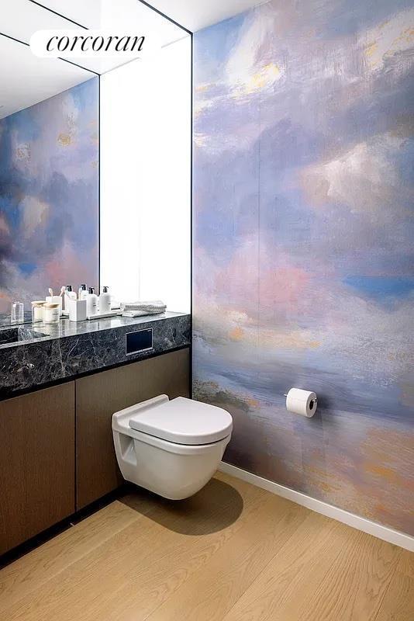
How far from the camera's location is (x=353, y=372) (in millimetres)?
1929

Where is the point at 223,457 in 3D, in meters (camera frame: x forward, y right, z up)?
(2.43, 0.09, -0.83)

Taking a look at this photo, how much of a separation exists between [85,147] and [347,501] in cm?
226

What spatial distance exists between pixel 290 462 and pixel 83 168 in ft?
6.26

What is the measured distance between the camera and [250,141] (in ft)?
7.22

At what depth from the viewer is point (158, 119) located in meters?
2.57

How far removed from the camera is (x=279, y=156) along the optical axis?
2.10 metres

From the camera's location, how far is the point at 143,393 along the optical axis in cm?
228

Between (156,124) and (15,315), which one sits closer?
(15,315)

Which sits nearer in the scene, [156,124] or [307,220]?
[307,220]

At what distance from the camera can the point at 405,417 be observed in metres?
1.80

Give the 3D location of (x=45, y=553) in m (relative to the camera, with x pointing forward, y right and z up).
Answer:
(1.77, -0.67, -1.00)

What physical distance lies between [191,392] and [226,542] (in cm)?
90

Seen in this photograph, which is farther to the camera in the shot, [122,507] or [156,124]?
[156,124]

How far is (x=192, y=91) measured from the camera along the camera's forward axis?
2424mm

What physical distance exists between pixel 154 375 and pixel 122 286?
67cm

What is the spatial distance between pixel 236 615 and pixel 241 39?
8.36 feet

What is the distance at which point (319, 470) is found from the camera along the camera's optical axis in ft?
6.82

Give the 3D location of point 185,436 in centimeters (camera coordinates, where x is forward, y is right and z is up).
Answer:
(181, -9, -53)

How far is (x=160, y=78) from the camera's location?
100 inches

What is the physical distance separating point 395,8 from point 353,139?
505 millimetres
